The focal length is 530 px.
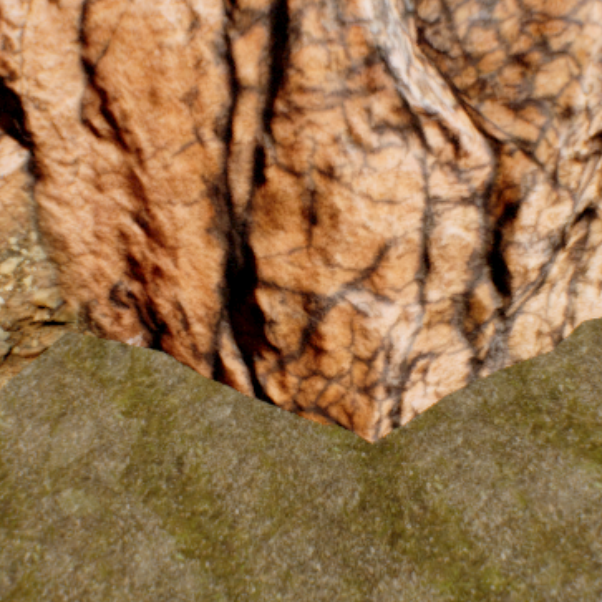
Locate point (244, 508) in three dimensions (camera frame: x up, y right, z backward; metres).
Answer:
(-3.49, -0.92, -9.07)

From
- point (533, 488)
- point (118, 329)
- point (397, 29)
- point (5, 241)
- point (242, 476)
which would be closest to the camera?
point (397, 29)

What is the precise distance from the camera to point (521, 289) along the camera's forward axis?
8685mm

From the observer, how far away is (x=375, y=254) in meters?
8.36

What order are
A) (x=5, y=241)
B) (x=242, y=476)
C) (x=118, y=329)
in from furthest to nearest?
(x=118, y=329) > (x=5, y=241) > (x=242, y=476)

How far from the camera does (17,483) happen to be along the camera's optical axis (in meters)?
10.2

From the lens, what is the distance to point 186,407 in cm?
1045

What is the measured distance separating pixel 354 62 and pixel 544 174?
3272 millimetres

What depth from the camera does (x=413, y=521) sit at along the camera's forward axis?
27.4 ft

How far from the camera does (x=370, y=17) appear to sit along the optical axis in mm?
7329

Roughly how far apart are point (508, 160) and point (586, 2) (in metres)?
2.36

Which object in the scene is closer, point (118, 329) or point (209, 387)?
point (209, 387)

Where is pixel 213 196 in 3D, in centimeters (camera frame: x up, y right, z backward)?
(176, -144, -902)

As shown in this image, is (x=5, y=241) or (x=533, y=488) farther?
(x=5, y=241)

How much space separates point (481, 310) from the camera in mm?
8844

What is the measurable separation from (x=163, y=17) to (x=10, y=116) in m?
3.59

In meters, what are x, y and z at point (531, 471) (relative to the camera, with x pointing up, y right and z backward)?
(-2.80, 3.80, -8.46)

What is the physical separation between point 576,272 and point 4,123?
36.4 feet

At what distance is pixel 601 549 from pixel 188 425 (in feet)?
23.7

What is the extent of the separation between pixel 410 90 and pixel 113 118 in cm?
509

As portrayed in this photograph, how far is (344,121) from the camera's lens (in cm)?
773

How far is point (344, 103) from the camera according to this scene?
763cm
